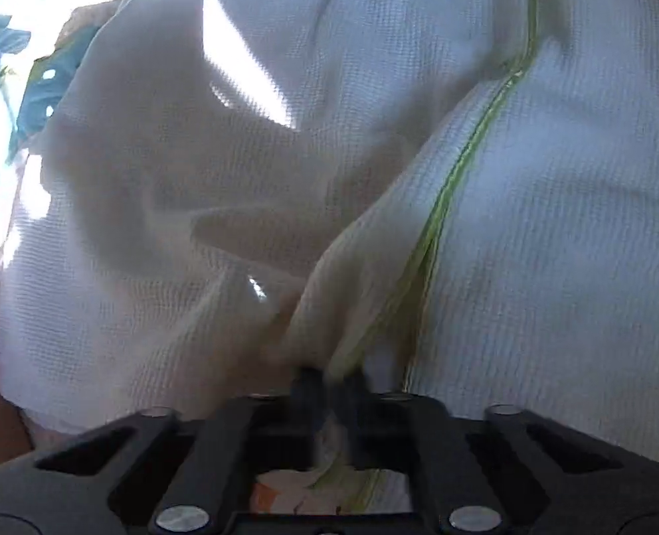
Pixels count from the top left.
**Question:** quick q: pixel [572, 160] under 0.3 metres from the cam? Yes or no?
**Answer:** yes

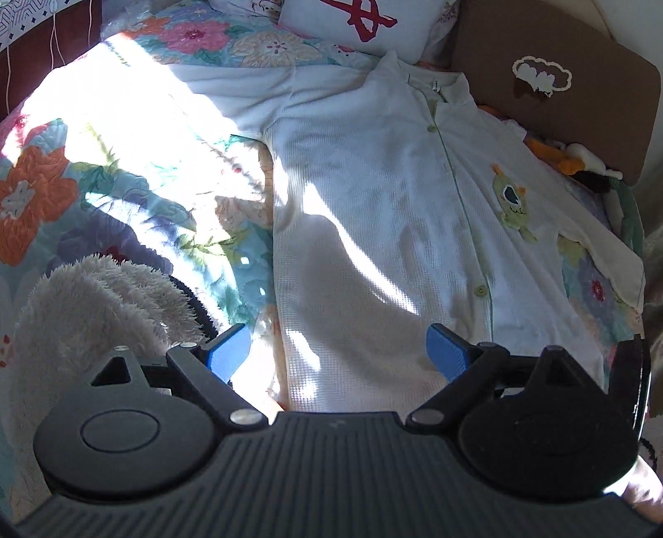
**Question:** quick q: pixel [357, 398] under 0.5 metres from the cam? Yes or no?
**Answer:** yes

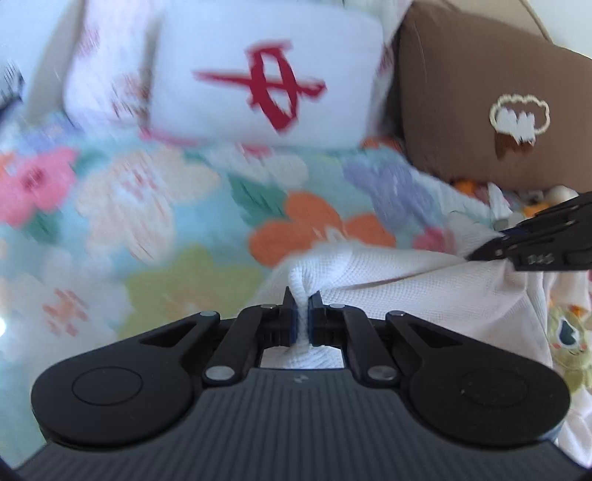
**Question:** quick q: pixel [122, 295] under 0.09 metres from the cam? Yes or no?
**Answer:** no

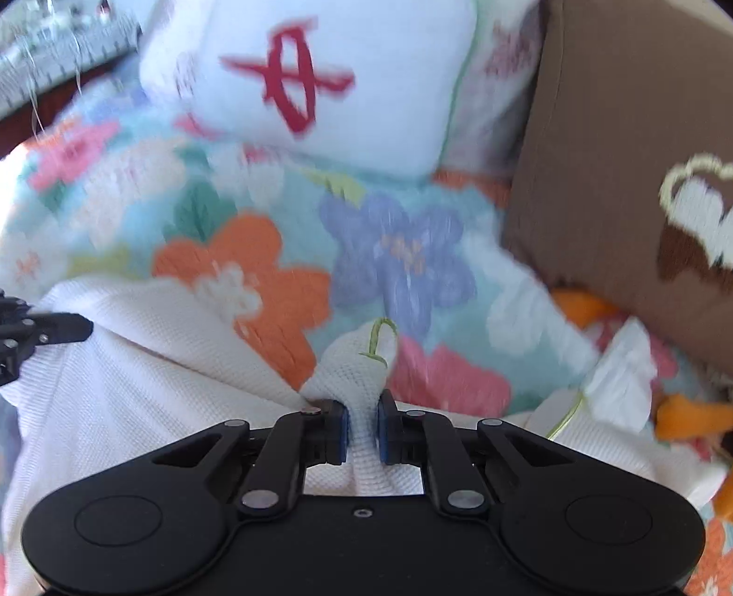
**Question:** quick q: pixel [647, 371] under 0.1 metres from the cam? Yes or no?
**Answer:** no

